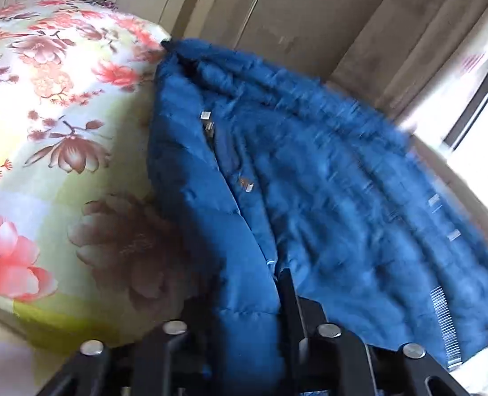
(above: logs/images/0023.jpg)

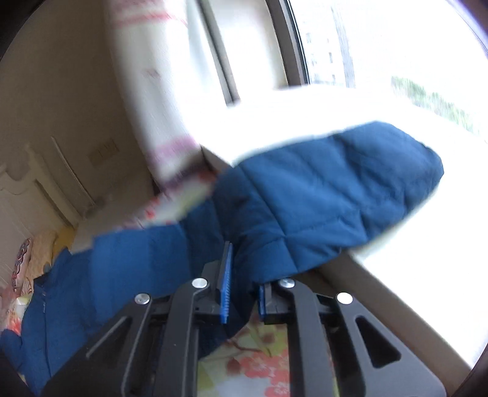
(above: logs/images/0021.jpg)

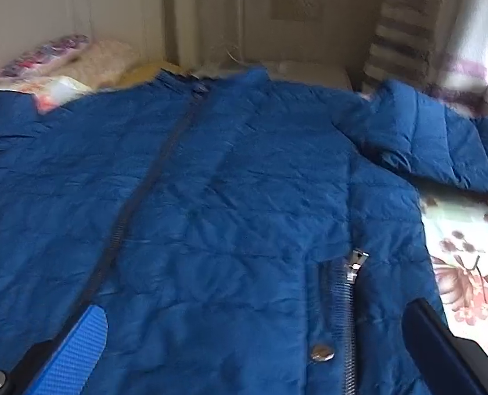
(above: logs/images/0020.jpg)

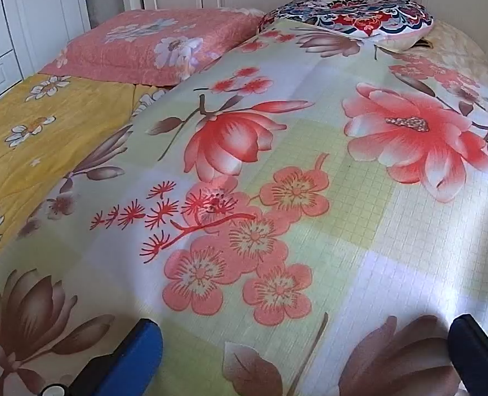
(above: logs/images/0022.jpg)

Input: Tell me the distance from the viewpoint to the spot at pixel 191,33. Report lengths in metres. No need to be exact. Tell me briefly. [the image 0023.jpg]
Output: 1.06 m from the camera.
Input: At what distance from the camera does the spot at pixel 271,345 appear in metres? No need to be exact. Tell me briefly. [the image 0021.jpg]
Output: Estimated at 0.14 m.
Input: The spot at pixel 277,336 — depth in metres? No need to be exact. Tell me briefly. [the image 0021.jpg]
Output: The spot at pixel 277,336 sits about 0.14 m away.
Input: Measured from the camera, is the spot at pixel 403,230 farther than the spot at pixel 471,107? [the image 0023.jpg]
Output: no
